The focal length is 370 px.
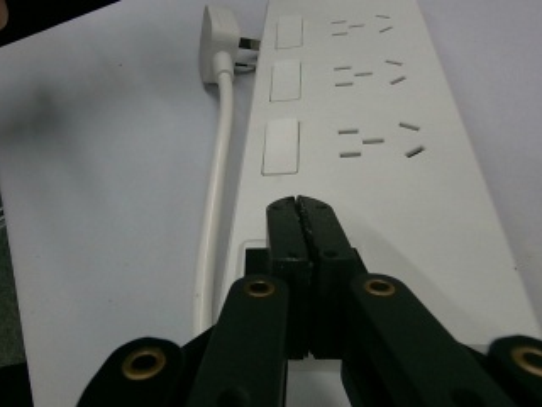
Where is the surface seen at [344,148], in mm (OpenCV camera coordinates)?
(28, -21, 143)

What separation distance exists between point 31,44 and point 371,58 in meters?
0.291

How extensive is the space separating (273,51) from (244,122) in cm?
4.0

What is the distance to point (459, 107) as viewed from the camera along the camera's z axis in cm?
18.0

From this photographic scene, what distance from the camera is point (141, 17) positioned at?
0.305m

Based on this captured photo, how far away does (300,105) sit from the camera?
162 millimetres

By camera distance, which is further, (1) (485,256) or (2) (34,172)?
(2) (34,172)

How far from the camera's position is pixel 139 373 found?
53 millimetres

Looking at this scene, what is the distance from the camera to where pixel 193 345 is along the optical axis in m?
0.065

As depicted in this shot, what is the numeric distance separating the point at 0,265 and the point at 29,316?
1.129 metres

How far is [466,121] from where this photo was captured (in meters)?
0.174

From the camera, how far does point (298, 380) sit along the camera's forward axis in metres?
0.091

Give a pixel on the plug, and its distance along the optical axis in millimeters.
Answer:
(219,33), 197 millimeters

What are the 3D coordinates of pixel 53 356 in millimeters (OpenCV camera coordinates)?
(-81, 57, 134)

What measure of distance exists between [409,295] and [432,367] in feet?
0.056

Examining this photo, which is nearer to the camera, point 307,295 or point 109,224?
point 307,295

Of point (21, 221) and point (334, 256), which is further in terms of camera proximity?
point (21, 221)

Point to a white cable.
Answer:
[214, 185]

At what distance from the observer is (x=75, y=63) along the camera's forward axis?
0.273m
